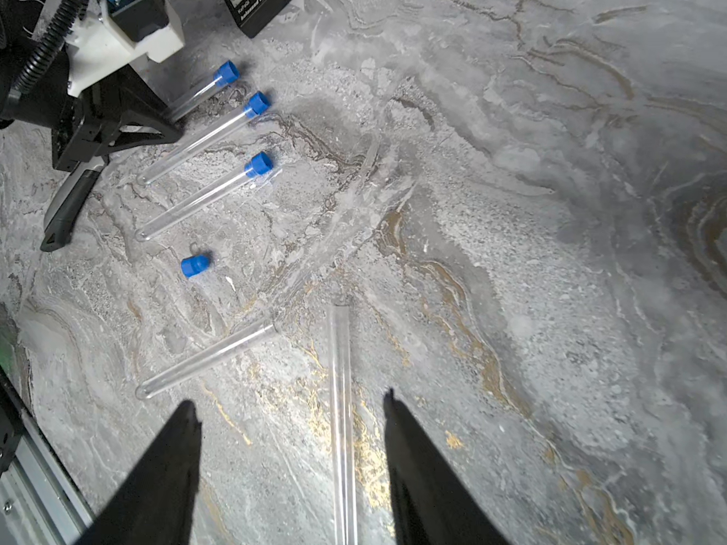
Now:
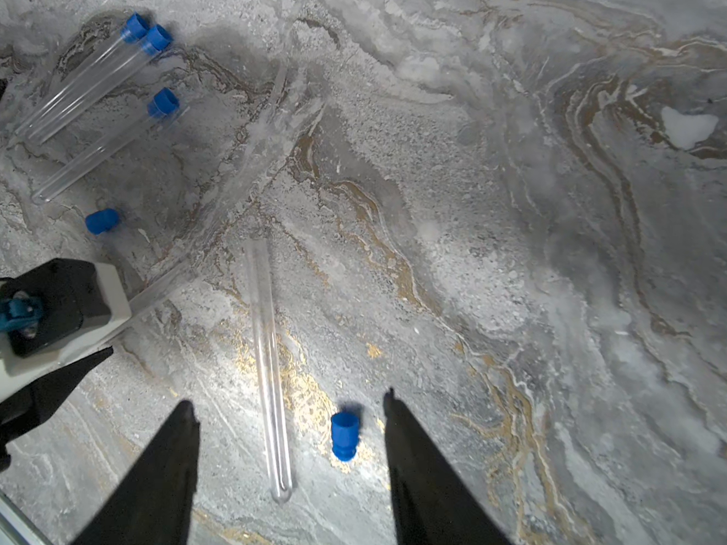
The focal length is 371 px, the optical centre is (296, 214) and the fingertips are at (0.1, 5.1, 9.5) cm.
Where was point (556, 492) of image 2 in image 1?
out of view
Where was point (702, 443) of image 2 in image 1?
out of view
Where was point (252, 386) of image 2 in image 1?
[324, 450]
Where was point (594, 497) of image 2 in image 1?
out of view
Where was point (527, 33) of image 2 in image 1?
[643, 135]
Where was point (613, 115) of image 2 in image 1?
out of view
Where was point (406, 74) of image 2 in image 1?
[503, 163]
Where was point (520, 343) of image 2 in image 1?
[622, 465]
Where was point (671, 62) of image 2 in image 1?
out of view
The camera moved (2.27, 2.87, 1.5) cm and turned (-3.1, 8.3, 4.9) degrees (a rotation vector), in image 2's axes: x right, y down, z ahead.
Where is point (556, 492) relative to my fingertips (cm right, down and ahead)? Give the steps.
In image 1: out of view, so can't triangulate
Depth by eye: about 18.3 cm
Right of the camera: about 12.9 cm
Down from the camera: about 12.9 cm
Offset = (right, down, depth) - fingertips = (12.9, 12.9, 18.3) - (0.1, 5.1, 9.5) = (12.8, 7.8, 8.8) cm
If I closed now, would that point be between the fingertips? no
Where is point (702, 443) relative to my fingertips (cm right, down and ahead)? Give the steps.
In image 1: out of view, so can't triangulate
Depth by eye: about 16.6 cm
Right of the camera: about 18.2 cm
Down from the camera: about 9.6 cm
Offset = (right, down, depth) - fingertips = (18.2, 9.6, 16.6) - (0.1, 5.1, 9.5) = (18.1, 4.5, 7.1) cm
If I closed now, would that point be between the fingertips? no
